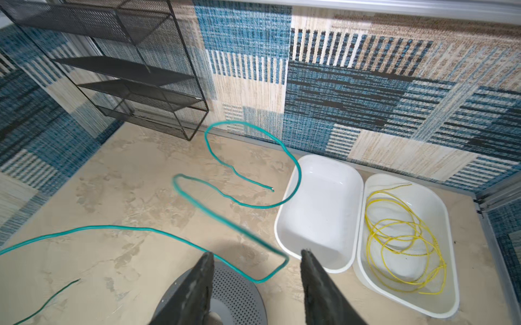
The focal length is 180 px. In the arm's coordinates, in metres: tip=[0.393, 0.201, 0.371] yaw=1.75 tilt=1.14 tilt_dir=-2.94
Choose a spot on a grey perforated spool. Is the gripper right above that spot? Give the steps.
Grey perforated spool: pixel (236, 302)
Going straight down, the gripper lands at: (263, 300)
Gap right in the image ≈ -0.048 m
Gap up in the image ≈ -0.003 m
Image right, in the arm's axes = (cos(yaw), sin(yaw)) = (cos(1.75), sin(1.75)) = (-0.178, 0.984)
Image up, in the arm's axes = (-sin(yaw), cos(yaw)) = (-0.984, -0.178)
Move = gap right × image right + gap up × image up = -0.048 × (-0.178, 0.984) + (-0.003) × (-0.984, -0.178) = (0.011, -0.047) m
Target = tip + move = (0.393, 0.201) + (0.011, -0.047) = (0.404, 0.154) m
Length of the move = √(0.011² + (-0.047)²) = 0.048 m
Lined up (within 0.02 m)? 0.048 ≥ 0.02, so no
